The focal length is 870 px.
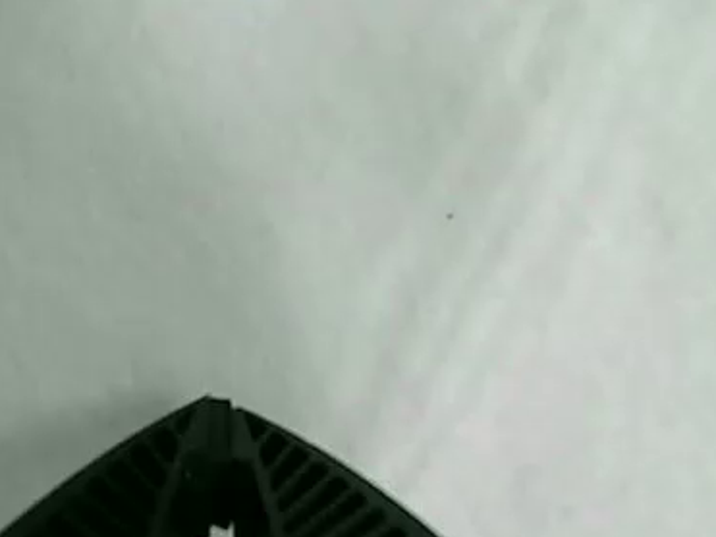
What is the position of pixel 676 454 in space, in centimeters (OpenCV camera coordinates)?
(4.5, 2.7, 13.0)

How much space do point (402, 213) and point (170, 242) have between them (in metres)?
0.035

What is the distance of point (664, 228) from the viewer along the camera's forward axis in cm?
12.9

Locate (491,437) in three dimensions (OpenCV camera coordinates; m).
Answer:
(0.020, 0.025, 0.130)

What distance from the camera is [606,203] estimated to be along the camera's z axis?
129mm

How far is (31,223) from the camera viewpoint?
0.131m

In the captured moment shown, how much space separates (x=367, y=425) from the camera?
5.14 inches

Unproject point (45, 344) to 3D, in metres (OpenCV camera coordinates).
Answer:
(-0.048, 0.012, 0.131)

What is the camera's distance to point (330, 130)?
130mm

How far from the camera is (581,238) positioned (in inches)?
5.09

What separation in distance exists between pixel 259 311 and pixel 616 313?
52 millimetres

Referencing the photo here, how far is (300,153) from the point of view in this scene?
0.130 metres

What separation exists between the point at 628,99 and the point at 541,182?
0.054ft

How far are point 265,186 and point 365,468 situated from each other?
0.045 metres

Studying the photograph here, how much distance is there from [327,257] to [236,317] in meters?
0.016

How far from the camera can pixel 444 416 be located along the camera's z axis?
13.0 centimetres

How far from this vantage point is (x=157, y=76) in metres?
0.130

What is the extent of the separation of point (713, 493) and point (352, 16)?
86 millimetres
